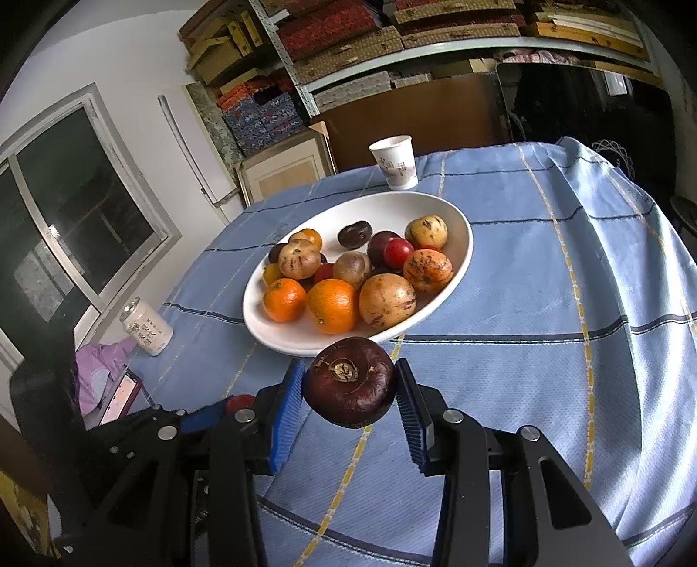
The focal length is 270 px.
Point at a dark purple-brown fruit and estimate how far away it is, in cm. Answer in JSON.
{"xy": [349, 384], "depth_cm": 10.8}
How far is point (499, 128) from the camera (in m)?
0.861
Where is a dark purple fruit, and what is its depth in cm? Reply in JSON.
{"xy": [352, 237], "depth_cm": 31.5}
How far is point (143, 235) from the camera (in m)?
1.103
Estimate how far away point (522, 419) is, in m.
0.134
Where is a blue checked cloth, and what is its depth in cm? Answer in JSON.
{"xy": [567, 329], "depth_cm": 15.7}
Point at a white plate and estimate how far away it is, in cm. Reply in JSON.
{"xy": [388, 211], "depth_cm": 34.4}
